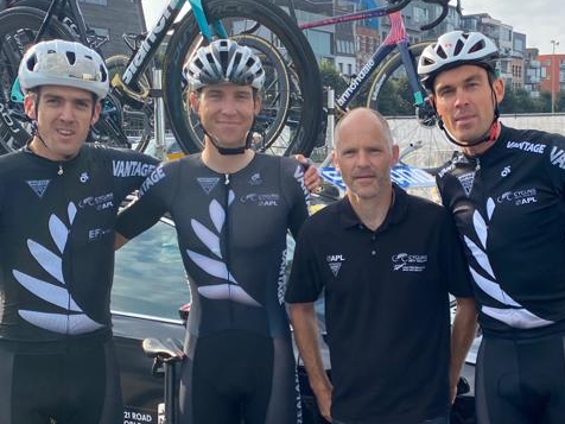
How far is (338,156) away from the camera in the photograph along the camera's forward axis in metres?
2.94

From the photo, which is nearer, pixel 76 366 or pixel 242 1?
pixel 76 366

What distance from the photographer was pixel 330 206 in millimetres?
3054

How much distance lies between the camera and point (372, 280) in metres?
2.88

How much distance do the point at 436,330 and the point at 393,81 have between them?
4515 mm

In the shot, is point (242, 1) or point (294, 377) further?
point (242, 1)

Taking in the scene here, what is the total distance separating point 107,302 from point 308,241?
0.86 m

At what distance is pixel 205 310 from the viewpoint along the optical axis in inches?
127

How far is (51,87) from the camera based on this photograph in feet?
10.7

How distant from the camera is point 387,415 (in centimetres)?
281

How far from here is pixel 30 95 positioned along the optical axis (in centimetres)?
330

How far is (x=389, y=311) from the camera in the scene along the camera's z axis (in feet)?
9.35

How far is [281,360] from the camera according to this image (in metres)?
3.15

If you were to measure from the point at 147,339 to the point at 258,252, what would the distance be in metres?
0.76

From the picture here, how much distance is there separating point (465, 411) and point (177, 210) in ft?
4.56

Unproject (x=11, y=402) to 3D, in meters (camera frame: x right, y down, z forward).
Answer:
(-0.97, 0.69, 3.09)

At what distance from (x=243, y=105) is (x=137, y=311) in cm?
126

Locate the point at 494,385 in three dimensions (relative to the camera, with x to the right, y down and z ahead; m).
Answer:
(0.75, 0.62, 2.86)

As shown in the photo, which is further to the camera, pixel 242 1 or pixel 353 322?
pixel 242 1

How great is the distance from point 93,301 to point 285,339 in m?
0.74

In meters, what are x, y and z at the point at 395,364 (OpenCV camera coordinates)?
(0.39, 0.53, 2.83)
